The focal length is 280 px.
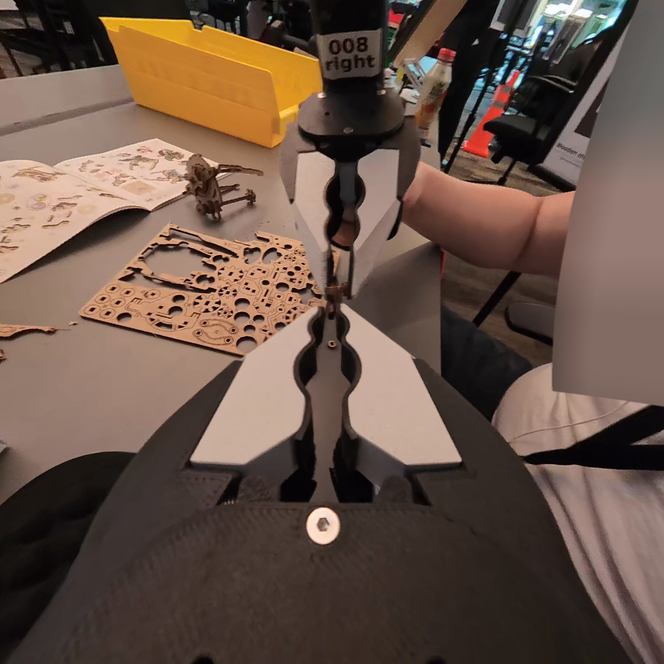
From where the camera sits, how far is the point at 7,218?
0.248 meters

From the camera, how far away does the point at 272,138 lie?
0.465m

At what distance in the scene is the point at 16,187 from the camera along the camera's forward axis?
0.268m

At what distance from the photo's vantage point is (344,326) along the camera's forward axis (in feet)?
0.387

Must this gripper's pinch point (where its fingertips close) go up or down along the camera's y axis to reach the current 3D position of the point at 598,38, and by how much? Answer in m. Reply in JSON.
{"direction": "up", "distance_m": 2.672}

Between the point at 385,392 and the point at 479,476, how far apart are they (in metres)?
0.030

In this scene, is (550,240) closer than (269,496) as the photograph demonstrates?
No

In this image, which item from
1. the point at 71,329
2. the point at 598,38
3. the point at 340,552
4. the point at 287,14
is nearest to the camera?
the point at 340,552

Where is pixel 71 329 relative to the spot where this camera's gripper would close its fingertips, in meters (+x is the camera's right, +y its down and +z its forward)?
(-0.190, 0.012, 0.051)

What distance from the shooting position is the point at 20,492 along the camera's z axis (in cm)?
13.0

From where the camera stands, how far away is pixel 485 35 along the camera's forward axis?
1322mm

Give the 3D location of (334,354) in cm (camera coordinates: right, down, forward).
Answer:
(0.2, 1.9, 23.3)

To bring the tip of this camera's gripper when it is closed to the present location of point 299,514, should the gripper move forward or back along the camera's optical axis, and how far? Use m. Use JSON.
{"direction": "back", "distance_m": 0.101}

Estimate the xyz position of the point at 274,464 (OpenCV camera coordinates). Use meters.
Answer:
(-0.014, 0.032, 0.068)

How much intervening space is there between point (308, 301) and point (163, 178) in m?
0.268

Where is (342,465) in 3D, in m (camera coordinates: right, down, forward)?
(0.007, 0.086, 0.178)

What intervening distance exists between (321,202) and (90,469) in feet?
0.614

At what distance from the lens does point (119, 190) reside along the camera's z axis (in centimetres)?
31.7

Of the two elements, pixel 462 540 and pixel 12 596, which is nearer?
pixel 462 540

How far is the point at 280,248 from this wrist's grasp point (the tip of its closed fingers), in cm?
17.9

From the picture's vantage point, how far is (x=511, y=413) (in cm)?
31.1

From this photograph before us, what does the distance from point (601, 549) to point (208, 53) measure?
68.7 cm

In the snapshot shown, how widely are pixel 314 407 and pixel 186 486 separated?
143mm

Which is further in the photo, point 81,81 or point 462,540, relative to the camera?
point 81,81

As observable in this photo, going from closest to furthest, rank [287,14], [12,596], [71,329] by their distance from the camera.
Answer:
1. [12,596]
2. [71,329]
3. [287,14]

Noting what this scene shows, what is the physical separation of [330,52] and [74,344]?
0.259m

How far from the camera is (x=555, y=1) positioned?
3.671m
